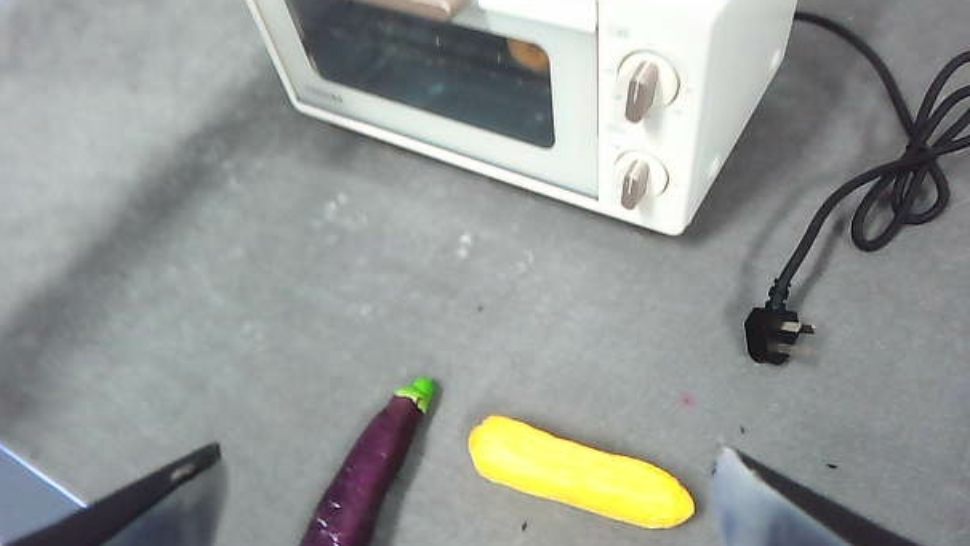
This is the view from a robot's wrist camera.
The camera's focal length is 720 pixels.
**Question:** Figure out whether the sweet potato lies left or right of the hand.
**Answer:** Left.

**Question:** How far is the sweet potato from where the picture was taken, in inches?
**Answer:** 16.5 inches.

